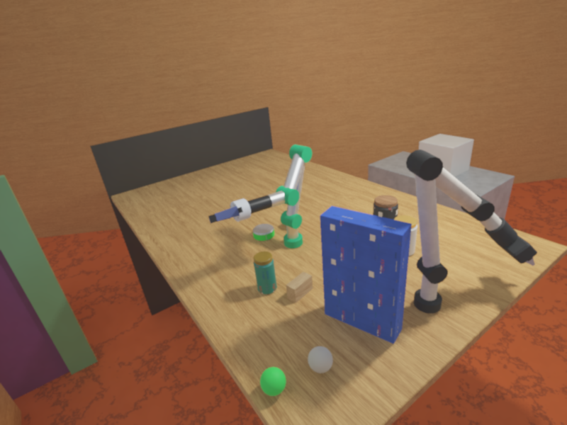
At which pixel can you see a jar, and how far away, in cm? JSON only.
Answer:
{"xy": [265, 273], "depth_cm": 99.3}

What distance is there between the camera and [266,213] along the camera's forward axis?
152.1 centimetres

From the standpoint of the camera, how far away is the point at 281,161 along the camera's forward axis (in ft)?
7.021

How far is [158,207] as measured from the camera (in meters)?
1.695

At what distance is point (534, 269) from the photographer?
1024 mm

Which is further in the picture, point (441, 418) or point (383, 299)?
point (441, 418)

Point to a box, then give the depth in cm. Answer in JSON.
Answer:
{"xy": [365, 270], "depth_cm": 78.5}

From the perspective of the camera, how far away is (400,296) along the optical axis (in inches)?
30.66

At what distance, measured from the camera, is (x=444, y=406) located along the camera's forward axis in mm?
1568

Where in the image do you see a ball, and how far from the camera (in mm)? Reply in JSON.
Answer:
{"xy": [320, 359], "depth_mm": 752}

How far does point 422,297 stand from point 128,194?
161.1 centimetres

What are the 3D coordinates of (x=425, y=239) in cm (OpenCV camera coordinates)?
(34.3, 6.6, 81.7)

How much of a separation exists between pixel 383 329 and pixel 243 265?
0.529 m

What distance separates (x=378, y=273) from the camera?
767mm

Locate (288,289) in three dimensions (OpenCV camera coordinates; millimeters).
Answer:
(14, 226, 992)

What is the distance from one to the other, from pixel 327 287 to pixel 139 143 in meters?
1.477

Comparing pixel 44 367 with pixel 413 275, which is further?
pixel 44 367

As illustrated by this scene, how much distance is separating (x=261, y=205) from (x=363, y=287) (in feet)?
1.293

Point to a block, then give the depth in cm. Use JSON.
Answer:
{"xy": [299, 287], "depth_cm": 98.4}

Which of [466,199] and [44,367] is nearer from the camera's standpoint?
[466,199]

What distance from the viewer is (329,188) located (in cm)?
169.9
